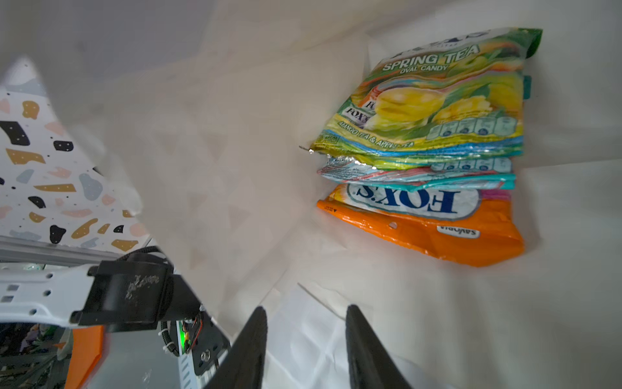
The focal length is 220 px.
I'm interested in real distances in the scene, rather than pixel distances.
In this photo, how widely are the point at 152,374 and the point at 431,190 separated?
517 mm

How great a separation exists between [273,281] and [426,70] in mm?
197

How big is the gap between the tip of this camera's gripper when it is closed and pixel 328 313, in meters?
0.05

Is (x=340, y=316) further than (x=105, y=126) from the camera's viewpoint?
Yes

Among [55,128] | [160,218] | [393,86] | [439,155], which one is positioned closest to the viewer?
[160,218]

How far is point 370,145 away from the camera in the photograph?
0.536ft

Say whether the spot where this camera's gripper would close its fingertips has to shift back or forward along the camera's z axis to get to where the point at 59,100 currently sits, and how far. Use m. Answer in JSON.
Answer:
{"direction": "back", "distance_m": 0.019}

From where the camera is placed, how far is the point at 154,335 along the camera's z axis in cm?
41.8

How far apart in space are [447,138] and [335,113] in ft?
0.33

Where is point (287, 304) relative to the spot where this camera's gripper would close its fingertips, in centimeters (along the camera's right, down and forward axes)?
(-1.1, 1.8, 4.8)

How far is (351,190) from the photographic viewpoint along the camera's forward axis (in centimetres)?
19.4

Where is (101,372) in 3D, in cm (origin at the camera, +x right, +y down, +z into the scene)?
(-45.4, 37.3, 48.1)

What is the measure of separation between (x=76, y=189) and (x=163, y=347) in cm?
37.5

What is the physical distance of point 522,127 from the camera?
11.2 centimetres

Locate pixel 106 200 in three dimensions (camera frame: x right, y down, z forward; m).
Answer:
(-0.470, 0.015, 0.511)

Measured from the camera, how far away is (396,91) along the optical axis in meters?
0.18

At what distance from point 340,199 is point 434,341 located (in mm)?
111

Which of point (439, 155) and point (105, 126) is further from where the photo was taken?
point (439, 155)

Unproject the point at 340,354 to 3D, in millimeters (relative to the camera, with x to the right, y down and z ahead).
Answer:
(18, 82, 118)

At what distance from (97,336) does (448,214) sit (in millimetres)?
802

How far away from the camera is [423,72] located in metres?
0.18

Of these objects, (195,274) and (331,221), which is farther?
(331,221)

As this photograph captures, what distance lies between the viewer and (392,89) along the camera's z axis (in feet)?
0.60

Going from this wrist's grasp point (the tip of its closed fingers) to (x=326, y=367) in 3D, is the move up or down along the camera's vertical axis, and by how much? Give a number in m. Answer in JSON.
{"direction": "down", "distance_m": 0.036}

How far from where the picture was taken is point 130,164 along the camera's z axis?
9.5 cm

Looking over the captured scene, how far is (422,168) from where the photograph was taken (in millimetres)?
152

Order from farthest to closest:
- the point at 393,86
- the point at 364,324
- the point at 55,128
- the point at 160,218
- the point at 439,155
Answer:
the point at 55,128 > the point at 393,86 > the point at 439,155 > the point at 160,218 > the point at 364,324
